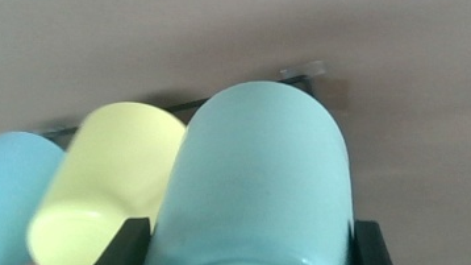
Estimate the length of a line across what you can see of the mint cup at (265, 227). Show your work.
True size ≈ 5.6 cm
Edge pixels: (154, 227), (351, 227)
Size in the image = 351 - 154 = 197 px
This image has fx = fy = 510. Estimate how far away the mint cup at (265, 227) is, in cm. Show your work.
Distance = focal length × true size / size in the image = 510 × 5.6 / 197 = 14.5 cm
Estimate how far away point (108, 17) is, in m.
0.379
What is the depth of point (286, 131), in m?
0.171
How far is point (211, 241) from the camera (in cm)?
12.5
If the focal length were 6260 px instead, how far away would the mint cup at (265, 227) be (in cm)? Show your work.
Distance = focal length × true size / size in the image = 6260 × 5.6 / 197 = 177.9 cm
